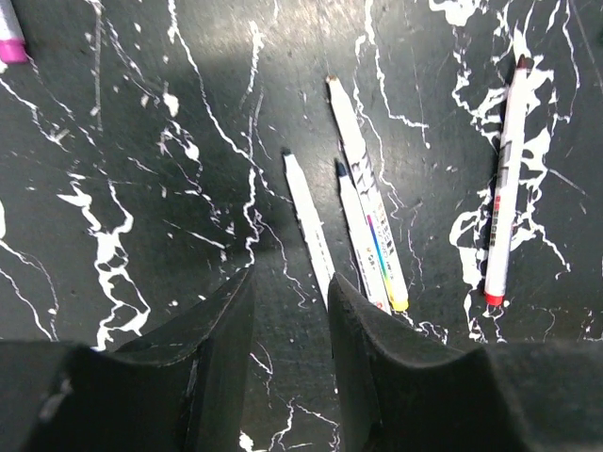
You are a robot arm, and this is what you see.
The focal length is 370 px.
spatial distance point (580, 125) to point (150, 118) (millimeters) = 213
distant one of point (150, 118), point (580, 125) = point (580, 125)
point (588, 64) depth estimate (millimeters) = 177
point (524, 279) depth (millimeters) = 224
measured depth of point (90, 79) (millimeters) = 151
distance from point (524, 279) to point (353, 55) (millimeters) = 168
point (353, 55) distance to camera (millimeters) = 161
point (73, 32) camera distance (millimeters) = 143
